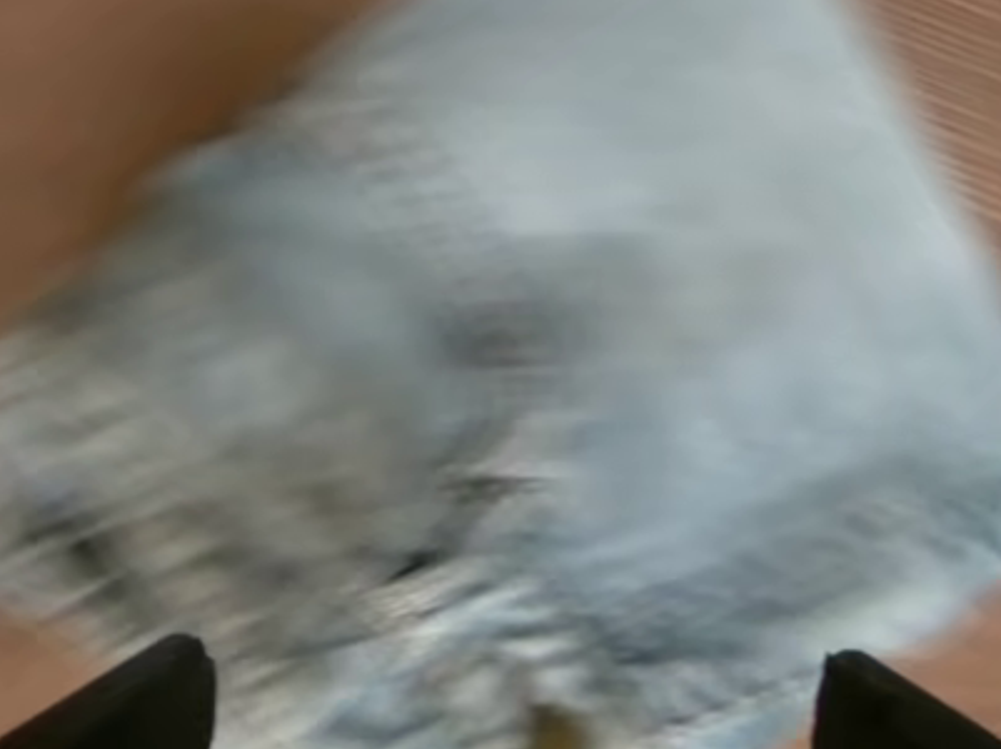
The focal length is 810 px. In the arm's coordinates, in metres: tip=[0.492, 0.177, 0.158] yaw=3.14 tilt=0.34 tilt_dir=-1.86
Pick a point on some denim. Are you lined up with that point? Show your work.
Denim: at (525, 410)
Going straight down, the gripper lands at: (465, 433)
Gap right in the picture ~ 0.019 m
Gap up in the picture ~ 0.007 m
Picture right, in the arm's axes = (cos(yaw), sin(yaw)) = (cos(3.14), sin(3.14)) = (-1.000, 0.002)
Picture up, in the arm's axes = (-sin(yaw), cos(yaw)) = (-0.002, -1.000)
Move = gap right * picture right + gap up * picture up = 0.019 * (-1.000, 0.002) + 0.007 * (-0.002, -1.000) = (-0.019, -0.007) m
Target = tip + move = (0.492, 0.177) + (-0.019, -0.007) = (0.473, 0.170) m
Distance to move = sqrt((-0.019)**2 + (-0.007)**2) = 0.02025 m
Lined up (within 0.02 m)? 0.02025 >= 0.02, so no
